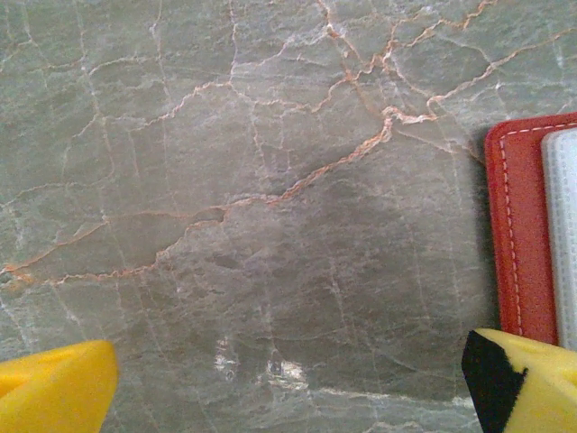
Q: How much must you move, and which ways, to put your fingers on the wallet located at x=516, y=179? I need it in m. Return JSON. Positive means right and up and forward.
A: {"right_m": 0.059, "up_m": 0.041, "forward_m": 0.018}
